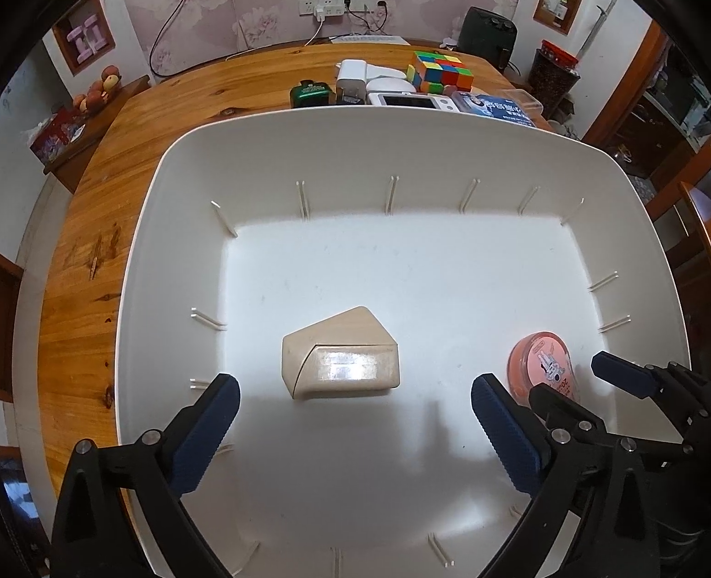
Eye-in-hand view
please estimate depth for point column 469, row 126
I need it in mm. Just the number.
129
Distance from camera: which is greater, point column 383, row 432 or point column 180, row 86?
point column 180, row 86
From the camera's viewpoint, is point column 391, row 363 closer in than point column 459, row 351? Yes or no?
yes
